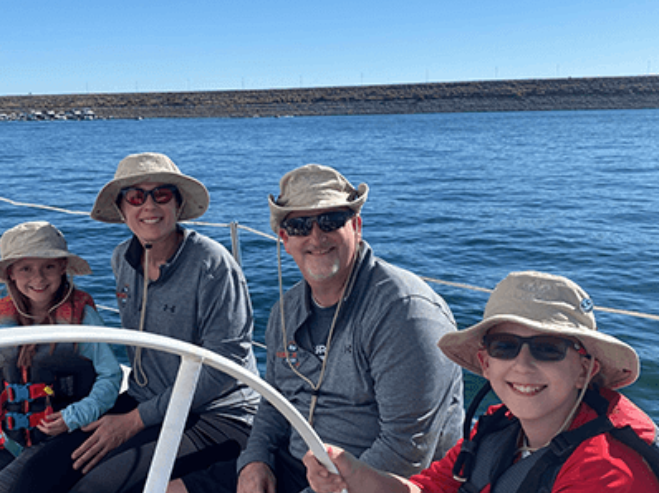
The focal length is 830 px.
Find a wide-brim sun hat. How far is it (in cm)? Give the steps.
Location: (545, 318)
Opposite edges: (444, 335), (638, 354)
Apparent size = √((638 − 444)² + (354 − 335)²) = 195 px
Actual size ≈ 30.1 cm
Depth = focal length × actual size ÷ apparent size = 830 × 30.1 ÷ 195 = 128.1 cm
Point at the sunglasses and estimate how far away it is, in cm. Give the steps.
Location: (533, 344)
Opposite edges: (482, 344), (583, 348)
Apparent size = √((583 − 482)² + (348 − 344)²) = 101 px
Actual size ≈ 15.5 cm
Depth = focal length × actual size ÷ apparent size = 830 × 15.5 ÷ 101 = 127.4 cm
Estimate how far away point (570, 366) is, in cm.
126.5
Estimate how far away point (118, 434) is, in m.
1.841
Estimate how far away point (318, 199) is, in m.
1.651
